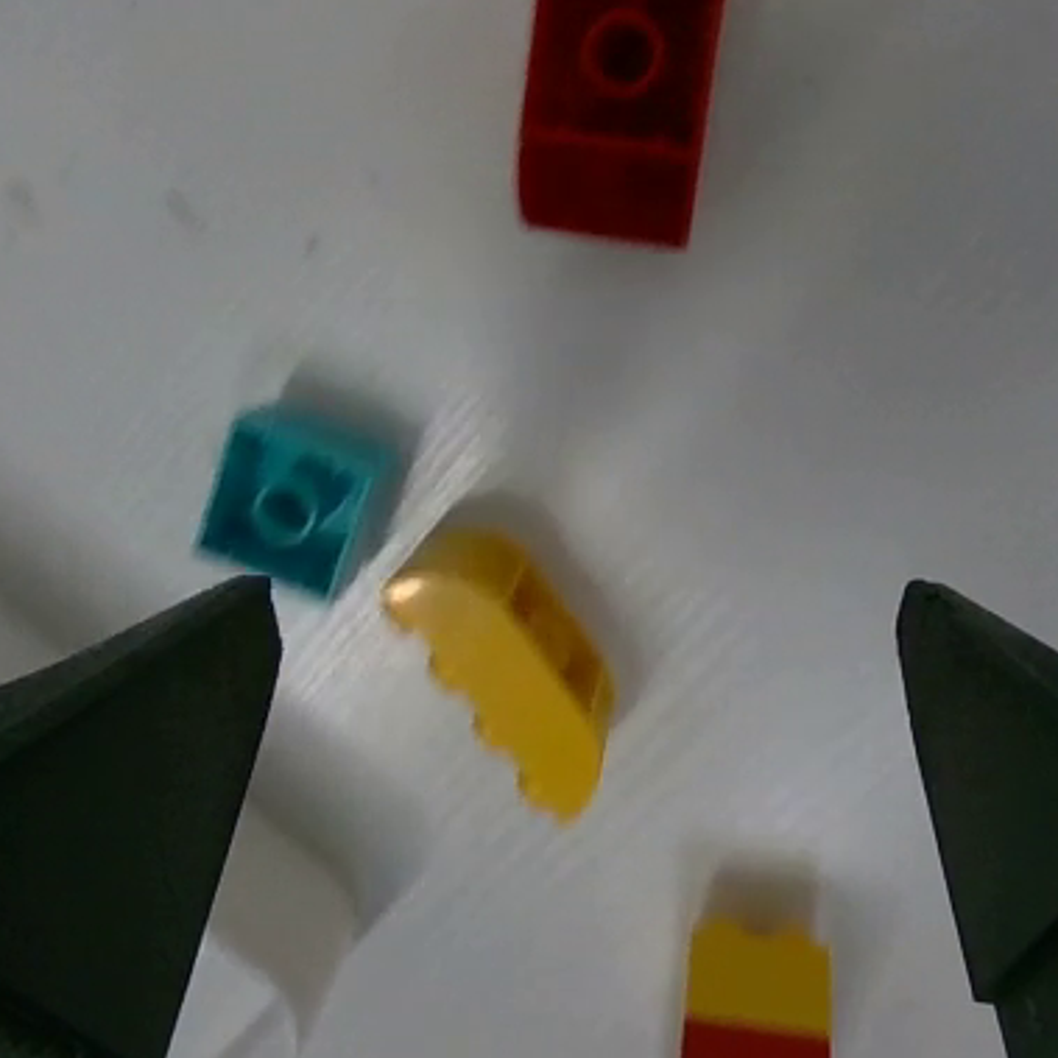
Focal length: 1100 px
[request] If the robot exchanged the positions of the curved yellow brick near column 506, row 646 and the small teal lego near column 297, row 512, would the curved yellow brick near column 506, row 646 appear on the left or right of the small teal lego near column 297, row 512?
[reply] left
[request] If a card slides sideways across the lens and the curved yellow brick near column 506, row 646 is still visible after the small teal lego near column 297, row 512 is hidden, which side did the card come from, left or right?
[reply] left
